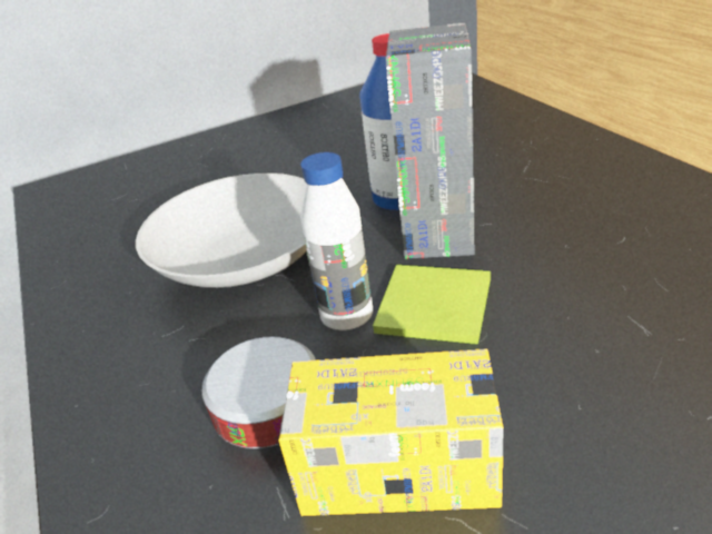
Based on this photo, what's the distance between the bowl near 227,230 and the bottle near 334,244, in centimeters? 23.6 cm
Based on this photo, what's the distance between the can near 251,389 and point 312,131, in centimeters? 52.6 cm
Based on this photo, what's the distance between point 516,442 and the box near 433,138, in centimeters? 25.7 cm
